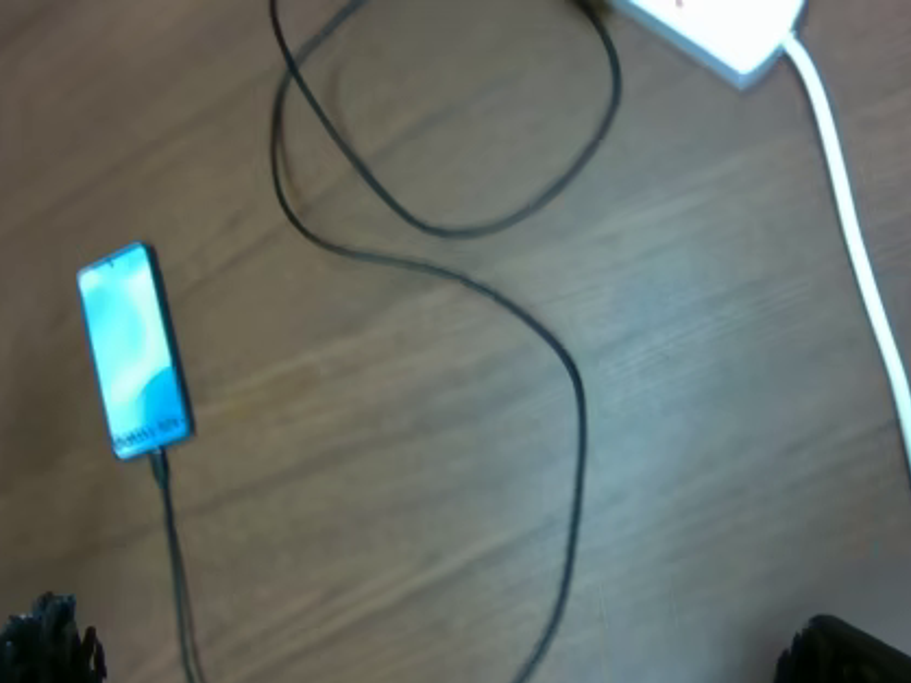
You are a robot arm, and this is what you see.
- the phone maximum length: 15.9 cm
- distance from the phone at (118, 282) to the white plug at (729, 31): 46.2 cm
